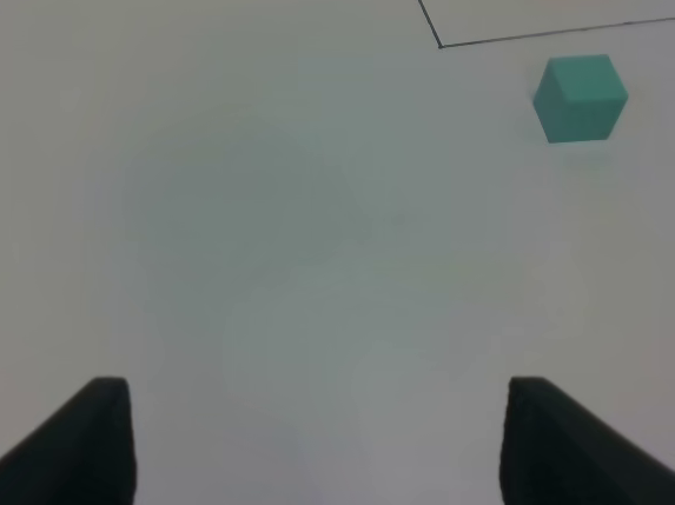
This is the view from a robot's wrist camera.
object width the teal cube seen at 582,95 ... 0.062 m
estimated depth of the teal cube seen at 582,95 ... 0.461 m
